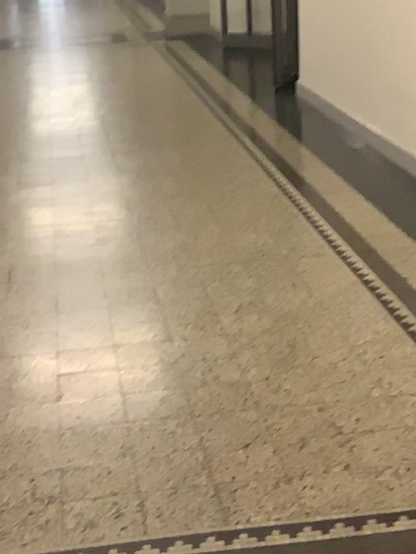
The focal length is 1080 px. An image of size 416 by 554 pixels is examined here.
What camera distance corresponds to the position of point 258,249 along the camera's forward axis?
4.74m

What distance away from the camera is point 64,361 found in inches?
147

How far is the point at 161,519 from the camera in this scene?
279 cm

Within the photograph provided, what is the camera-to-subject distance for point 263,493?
289 cm

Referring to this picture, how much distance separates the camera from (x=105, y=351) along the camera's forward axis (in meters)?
3.79

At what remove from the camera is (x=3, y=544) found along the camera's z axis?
2.70 m

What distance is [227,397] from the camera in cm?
343
